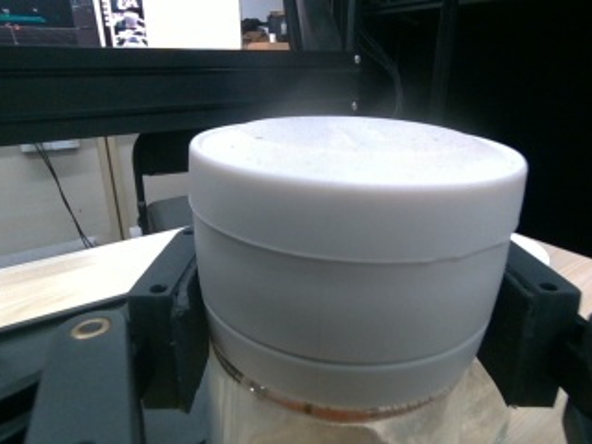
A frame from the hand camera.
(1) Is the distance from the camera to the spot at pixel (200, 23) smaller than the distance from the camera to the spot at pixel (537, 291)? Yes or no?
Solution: No
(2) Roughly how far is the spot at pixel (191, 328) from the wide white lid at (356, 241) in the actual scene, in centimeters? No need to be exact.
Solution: Approximately 4 cm
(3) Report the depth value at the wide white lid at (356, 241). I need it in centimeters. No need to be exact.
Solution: Approximately 6 cm
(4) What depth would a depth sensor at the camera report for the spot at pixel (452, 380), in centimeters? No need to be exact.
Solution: Approximately 7 cm
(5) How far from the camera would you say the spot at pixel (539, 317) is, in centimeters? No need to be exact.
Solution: Approximately 7 cm
